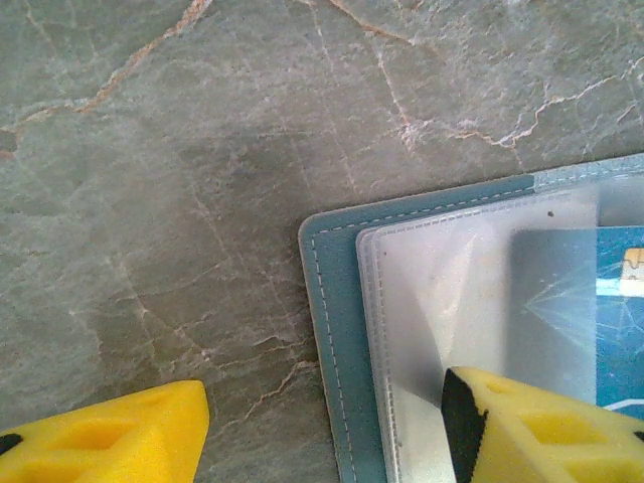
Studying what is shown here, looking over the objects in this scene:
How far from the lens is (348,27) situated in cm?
8.7

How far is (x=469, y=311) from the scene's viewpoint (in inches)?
3.90

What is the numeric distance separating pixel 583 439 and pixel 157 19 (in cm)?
11.0

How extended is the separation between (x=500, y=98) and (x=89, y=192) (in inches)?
3.81

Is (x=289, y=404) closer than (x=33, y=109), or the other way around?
(x=33, y=109)

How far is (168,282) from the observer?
3.51 inches

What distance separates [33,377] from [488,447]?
0.095 meters

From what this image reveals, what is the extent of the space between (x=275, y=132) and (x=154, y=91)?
0.026m

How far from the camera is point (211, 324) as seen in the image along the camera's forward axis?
3.64 inches

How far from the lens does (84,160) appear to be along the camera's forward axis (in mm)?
82

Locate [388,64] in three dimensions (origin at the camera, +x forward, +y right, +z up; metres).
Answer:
(0.089, 0.016, 0.040)

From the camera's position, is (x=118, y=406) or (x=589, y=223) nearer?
(x=118, y=406)

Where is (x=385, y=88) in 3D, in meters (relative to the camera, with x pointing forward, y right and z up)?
(0.090, 0.016, 0.035)

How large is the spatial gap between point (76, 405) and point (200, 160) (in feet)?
0.206

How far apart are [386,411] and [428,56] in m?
0.087

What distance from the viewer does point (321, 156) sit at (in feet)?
0.296

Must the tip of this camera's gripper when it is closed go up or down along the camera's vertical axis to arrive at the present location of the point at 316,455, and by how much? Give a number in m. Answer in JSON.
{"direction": "down", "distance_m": 0.021}

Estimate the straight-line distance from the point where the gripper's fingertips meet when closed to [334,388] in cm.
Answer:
0.7

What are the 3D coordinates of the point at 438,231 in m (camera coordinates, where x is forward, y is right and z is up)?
(0.095, 0.029, 0.003)

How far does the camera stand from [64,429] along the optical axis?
0.224 ft

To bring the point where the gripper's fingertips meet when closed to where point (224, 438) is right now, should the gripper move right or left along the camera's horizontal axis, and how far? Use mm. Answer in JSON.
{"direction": "left", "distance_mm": 24}

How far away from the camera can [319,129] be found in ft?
0.293

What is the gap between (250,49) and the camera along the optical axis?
0.084 metres

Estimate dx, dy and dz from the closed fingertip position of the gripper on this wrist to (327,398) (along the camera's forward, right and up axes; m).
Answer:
(0.007, 0.001, -0.005)

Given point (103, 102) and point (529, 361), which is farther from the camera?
point (529, 361)
